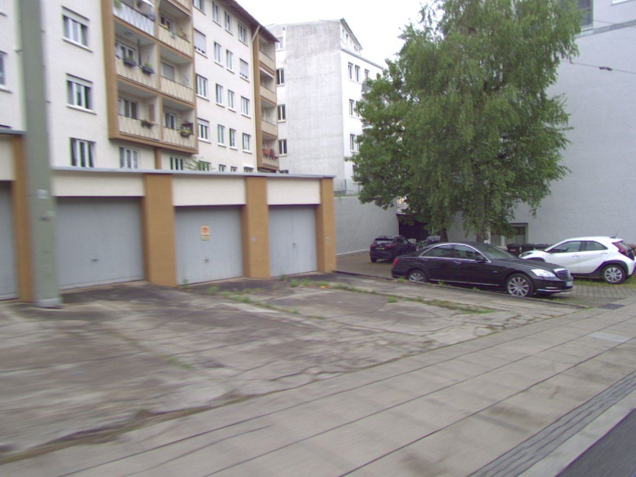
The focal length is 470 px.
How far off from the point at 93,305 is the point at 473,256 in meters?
9.81

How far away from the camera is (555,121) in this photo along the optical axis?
1973 centimetres

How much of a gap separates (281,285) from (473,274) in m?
5.36

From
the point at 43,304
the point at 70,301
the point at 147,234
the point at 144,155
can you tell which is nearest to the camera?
the point at 43,304

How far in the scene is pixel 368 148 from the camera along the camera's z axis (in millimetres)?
22841

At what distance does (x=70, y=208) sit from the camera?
10579 millimetres

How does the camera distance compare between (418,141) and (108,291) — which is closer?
(108,291)

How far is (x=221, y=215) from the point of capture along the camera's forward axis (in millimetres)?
13576

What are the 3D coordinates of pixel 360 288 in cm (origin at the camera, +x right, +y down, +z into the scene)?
(105, 120, 1172)

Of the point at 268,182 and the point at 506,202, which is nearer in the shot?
the point at 268,182

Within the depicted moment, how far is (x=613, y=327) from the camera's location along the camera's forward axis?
819cm

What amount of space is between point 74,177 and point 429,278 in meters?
10.1

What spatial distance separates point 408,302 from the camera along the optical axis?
9735 mm

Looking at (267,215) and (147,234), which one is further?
(267,215)

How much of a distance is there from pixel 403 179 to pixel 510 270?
469 inches

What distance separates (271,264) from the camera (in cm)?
1492

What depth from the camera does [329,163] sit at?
47290 mm

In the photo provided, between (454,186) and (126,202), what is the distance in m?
13.1

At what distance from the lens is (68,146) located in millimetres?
19432

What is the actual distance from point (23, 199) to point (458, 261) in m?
10.8

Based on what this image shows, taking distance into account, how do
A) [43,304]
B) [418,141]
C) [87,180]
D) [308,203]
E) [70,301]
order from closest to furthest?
[43,304] < [70,301] < [87,180] < [308,203] < [418,141]

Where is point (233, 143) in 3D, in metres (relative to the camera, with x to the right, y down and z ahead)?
(-6.39, -6.89, 34.68)

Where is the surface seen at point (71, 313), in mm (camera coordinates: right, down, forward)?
(-3912, 1145, 7073)
